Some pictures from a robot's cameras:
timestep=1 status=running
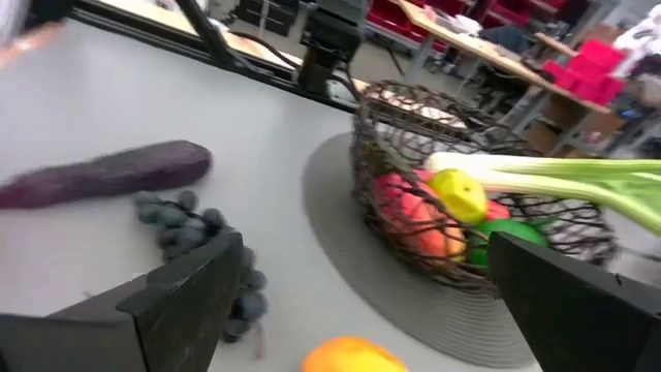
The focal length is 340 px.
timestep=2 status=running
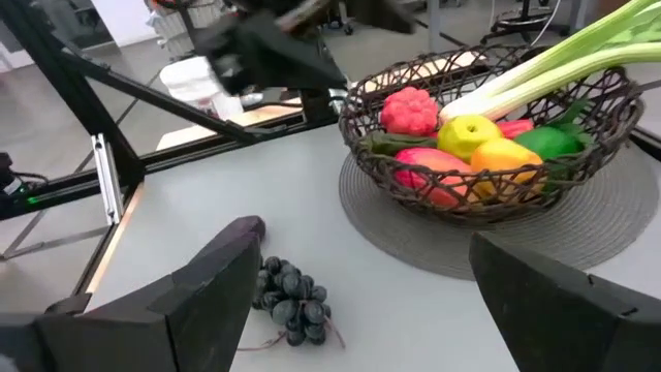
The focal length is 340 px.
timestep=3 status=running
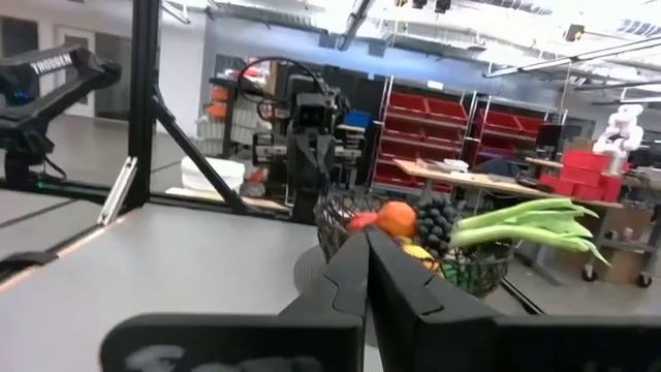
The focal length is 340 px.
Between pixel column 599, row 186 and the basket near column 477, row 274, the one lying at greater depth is pixel column 599, row 186.
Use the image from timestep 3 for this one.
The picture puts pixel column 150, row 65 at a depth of 25.4 inches.
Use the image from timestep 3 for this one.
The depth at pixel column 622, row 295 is 108.3 inches.
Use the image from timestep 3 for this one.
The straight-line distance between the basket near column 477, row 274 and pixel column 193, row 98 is 205.2 inches.
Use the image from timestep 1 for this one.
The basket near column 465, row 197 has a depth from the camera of 14.1 inches.
